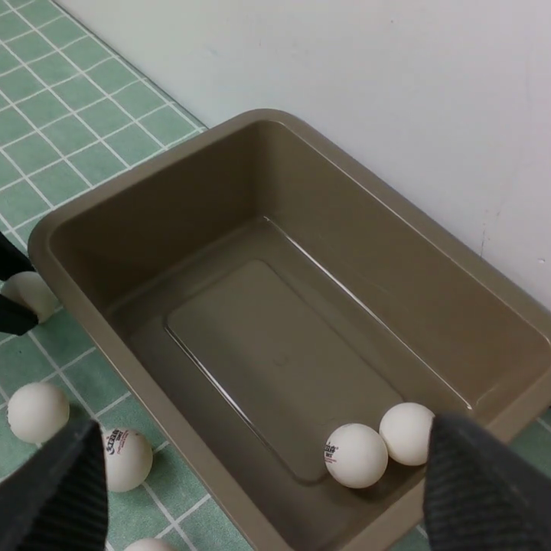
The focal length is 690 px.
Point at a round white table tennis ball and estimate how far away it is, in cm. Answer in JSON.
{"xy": [354, 454], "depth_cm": 43.2}
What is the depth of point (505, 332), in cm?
44.1
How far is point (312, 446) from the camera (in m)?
0.47
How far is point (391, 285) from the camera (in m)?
0.51
